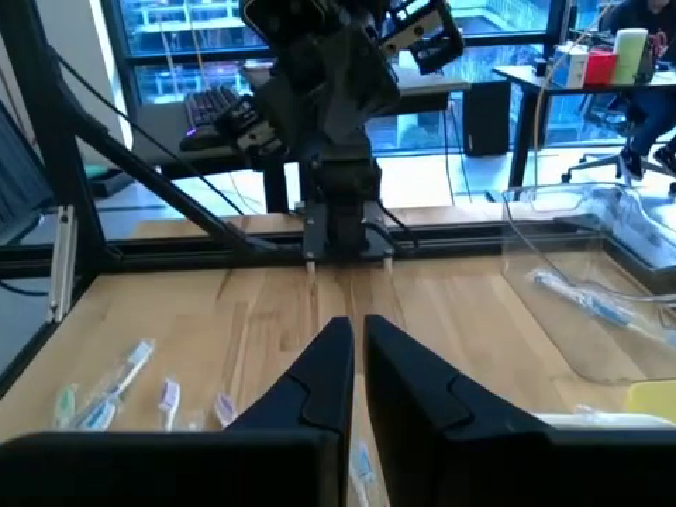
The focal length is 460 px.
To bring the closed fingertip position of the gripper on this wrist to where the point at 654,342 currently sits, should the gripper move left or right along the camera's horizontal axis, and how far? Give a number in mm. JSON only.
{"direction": "right", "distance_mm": 320}

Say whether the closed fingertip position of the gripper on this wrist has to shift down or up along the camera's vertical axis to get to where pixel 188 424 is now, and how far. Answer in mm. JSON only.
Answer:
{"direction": "down", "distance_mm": 134}

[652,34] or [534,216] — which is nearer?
[534,216]

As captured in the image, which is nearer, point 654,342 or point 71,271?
point 654,342

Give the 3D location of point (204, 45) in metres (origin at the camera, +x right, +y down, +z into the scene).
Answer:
(-0.962, -1.497, 3.239)

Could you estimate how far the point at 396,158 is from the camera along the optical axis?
359.8 centimetres

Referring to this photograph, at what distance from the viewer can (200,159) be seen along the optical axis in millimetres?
908

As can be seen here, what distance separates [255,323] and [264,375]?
0.088 meters

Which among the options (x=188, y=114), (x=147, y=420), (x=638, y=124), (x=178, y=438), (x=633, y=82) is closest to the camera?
(x=178, y=438)

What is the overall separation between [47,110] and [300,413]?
2.004ft

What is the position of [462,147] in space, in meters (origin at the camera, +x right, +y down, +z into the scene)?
(0.906, -0.777, 3.372)

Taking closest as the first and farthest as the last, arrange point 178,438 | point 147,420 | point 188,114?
1. point 178,438
2. point 147,420
3. point 188,114

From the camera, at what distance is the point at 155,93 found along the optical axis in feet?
11.057

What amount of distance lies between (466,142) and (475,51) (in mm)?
686

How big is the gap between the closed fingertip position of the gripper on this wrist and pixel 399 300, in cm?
46.1

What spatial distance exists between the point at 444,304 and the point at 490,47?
3.359 meters

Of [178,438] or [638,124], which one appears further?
[638,124]

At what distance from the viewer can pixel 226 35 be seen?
321.6 cm

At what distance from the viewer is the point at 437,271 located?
0.621m

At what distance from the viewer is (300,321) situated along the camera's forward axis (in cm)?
53.1

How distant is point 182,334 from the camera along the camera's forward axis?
0.513 m

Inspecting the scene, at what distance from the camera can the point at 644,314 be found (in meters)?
0.494

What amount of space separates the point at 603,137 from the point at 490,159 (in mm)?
832

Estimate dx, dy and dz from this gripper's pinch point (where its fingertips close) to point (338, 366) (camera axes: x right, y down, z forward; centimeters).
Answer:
(-0.6, 0.0, -3.4)

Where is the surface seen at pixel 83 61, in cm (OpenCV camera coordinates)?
(-171.0, -129.1, 297.6)

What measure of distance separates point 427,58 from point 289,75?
0.096 m

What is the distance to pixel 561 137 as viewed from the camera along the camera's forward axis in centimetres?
342.1
